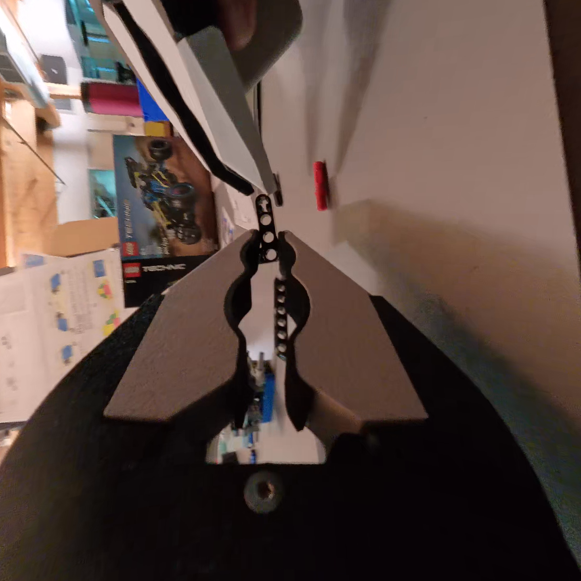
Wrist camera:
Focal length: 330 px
whats closer to the camera the black holed beam @ x=266, y=223 or point x=282, y=453
Format: JSON -> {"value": "black holed beam @ x=266, y=223"}
Please determine how far apart point x=253, y=250 and the black holed beam @ x=266, y=223 are. (Unit: centimeters) Format: JSON -> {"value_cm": 2.8}
Guess how far point x=525, y=135 is from the lens. (Unit: centimeters) Format: JSON -> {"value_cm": 7.2}
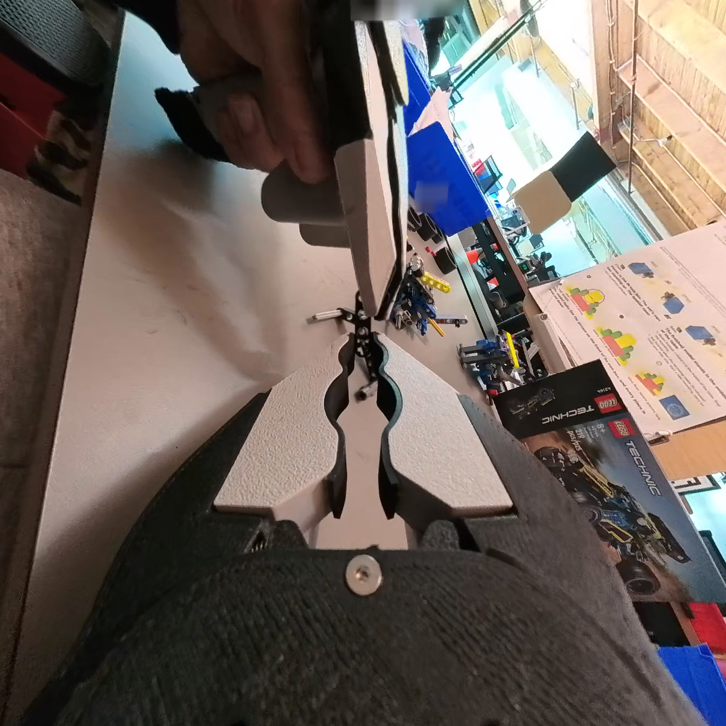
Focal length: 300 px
whats closer to the camera point x=370, y=447 or point x=468, y=68
Format: JSON -> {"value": "point x=370, y=447"}
Please determine how far apart point x=255, y=472 and point x=700, y=540 are. (Unit: centimeters) Format: JSON -> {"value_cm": 46.3}
Guess how far point x=255, y=472 is from the lens. (Unit: centimeters) Format: JSON -> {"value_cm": 7.0}
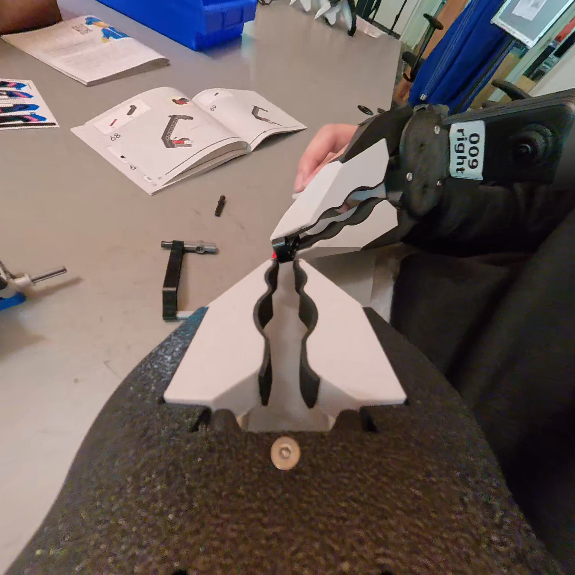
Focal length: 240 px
whats closer to the camera the beam @ x=284, y=253 or the open instruction booklet @ x=186, y=134
Format: JSON -> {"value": "beam"}
Please determine how far apart the grey axle @ x=190, y=246 and point x=442, y=282 are. (Unit: centimeters) Format: JSON -> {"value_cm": 23.8}
Guess how far the blue bin @ x=193, y=18 is from the lens. (Unit: centimeters) Format: JSON -> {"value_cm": 35.2}
